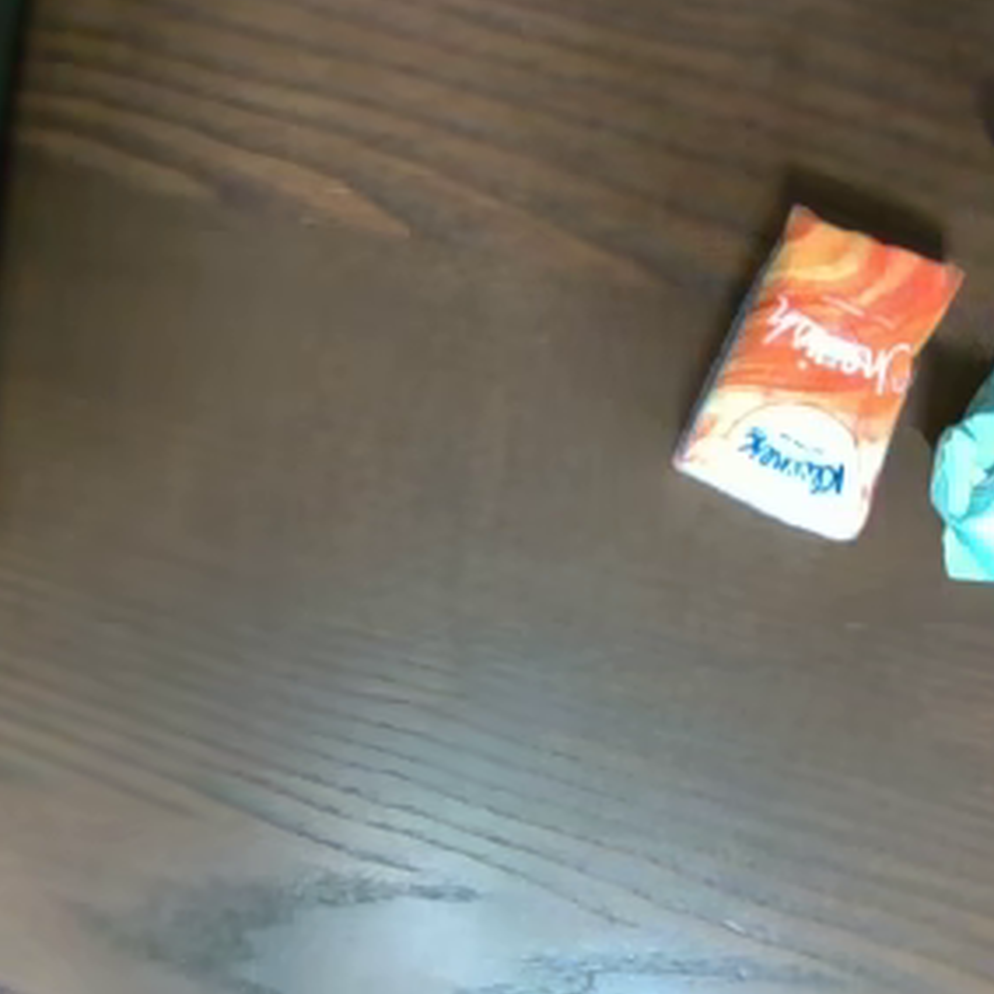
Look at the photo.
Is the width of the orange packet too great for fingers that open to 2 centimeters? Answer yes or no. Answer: Yes.
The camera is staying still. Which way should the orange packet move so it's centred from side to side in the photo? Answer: left
